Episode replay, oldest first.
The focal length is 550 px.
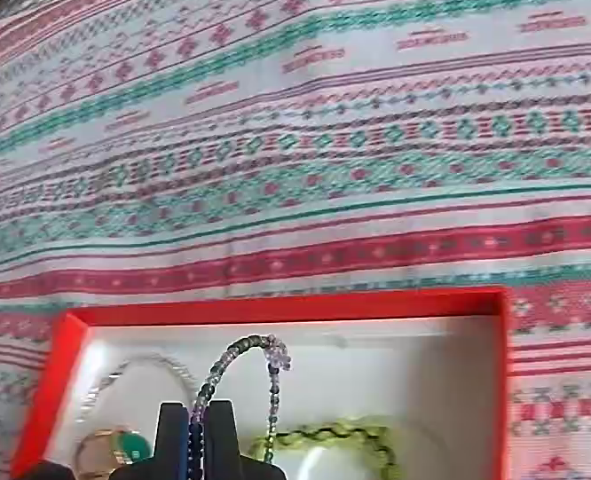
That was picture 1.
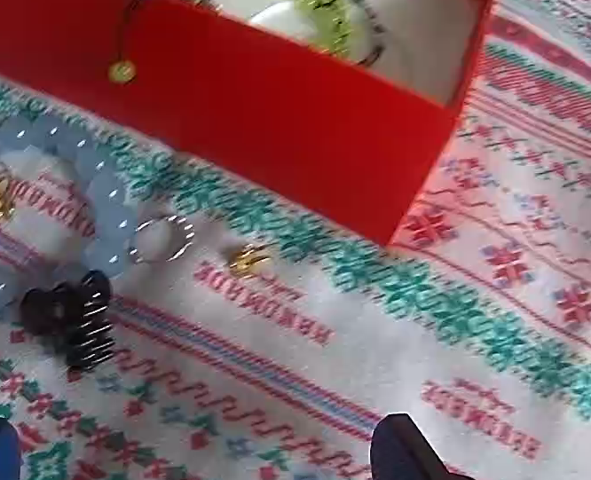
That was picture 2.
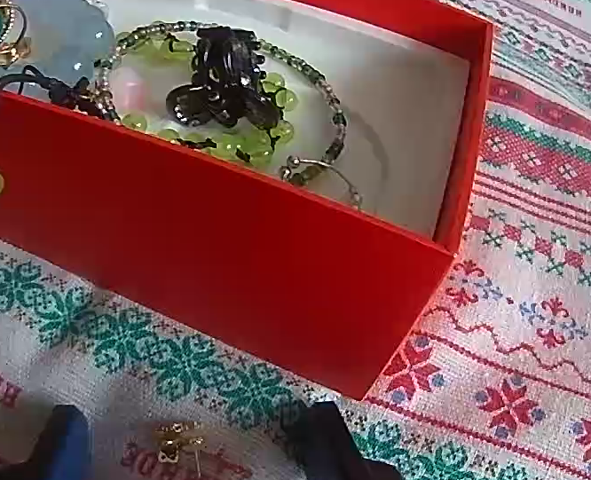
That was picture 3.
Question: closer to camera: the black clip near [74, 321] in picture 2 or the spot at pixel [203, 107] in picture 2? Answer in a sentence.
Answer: In the comparison between the black clip near [74, 321] in picture 2 and the spot at pixel [203, 107] in picture 2, the closer to the camera is the black clip near [74, 321] in picture 2.

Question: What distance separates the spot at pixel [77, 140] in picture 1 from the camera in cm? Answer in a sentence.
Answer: Looking through the camera, the spot at pixel [77, 140] in picture 1 is about 38.0 centimetres away.

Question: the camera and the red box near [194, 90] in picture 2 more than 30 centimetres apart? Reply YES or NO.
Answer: NO

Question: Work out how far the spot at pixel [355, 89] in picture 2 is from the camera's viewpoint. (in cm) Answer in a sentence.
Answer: The spot at pixel [355, 89] in picture 2 lies at roughly 12.5 centimetres from the camera.

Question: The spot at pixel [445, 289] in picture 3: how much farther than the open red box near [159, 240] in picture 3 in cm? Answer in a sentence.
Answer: Subtracting the depth of the open red box near [159, 240] in picture 3 from that of the spot at pixel [445, 289] in picture 3 gives 4.0 centimetres.

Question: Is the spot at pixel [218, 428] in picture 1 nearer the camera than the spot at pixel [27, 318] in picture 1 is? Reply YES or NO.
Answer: YES

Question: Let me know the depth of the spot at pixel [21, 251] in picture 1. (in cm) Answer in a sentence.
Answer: Looking through the camera, the spot at pixel [21, 251] in picture 1 is about 31.5 centimetres away.

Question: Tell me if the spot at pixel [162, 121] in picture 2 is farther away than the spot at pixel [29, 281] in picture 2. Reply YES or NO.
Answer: YES

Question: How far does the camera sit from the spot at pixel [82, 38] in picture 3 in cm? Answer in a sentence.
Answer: The camera is separated from the spot at pixel [82, 38] in picture 3 by 12.9 centimetres.

